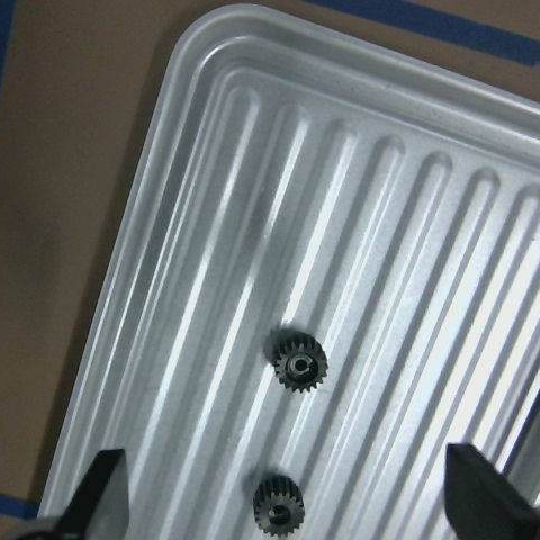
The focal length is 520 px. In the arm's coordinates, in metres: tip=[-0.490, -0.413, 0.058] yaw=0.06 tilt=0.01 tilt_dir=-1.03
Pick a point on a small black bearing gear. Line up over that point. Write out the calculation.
Small black bearing gear: pixel (278, 501)
Spot straight below the gripper: (271, 387)
Gap right in the image ≈ 0.001 m
Gap up in the image ≈ -0.046 m
Image right, in the arm's axes = (cos(yaw), sin(yaw)) = (cos(0.06), sin(0.06)) = (0.998, 0.060)
Image up, in the arm's axes = (-sin(yaw), cos(yaw)) = (-0.060, 0.998)
Move = gap right × image right + gap up × image up = 0.001 × (0.998, 0.060) + (-0.046) × (-0.060, 0.998) = (0.004, -0.046) m
Target = tip + move = (-0.490, -0.413) + (0.004, -0.046) = (-0.486, -0.459) m
Distance to move = √(0.004² + (-0.046)²) = 0.046 m
Lined up already (within 0.02 m)? 0.046 ≥ 0.02, so no
